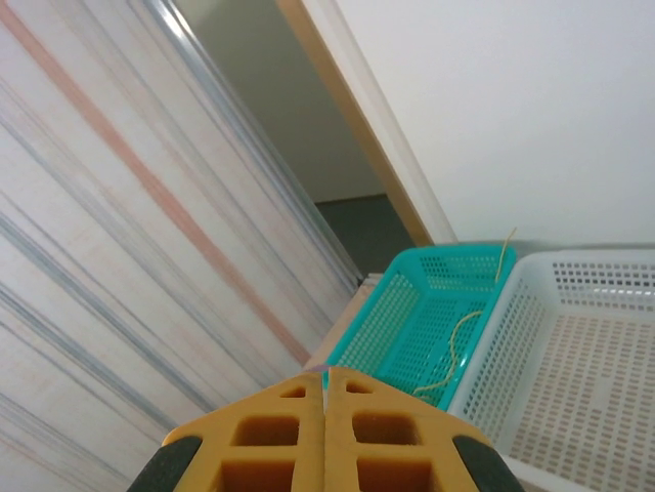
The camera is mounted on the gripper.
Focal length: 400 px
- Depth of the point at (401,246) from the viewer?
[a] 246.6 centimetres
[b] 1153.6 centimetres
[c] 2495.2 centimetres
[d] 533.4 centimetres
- a
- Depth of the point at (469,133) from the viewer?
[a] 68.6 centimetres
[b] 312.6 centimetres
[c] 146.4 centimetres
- a
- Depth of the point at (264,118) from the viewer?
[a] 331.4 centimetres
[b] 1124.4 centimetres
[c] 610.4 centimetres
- a
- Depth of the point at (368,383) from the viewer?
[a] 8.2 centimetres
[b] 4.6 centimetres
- a
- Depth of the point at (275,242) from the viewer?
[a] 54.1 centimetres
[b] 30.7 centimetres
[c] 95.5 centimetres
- c
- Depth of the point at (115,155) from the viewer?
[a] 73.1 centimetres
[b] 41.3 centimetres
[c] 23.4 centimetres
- a
